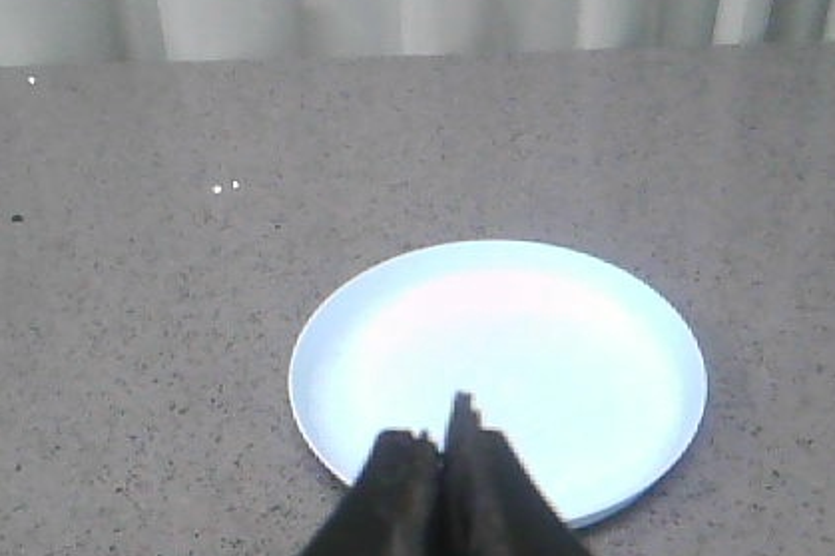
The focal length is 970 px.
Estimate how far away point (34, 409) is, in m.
0.45
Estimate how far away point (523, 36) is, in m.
0.75
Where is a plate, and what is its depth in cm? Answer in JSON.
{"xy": [574, 359], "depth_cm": 46.5}
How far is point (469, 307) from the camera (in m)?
0.49
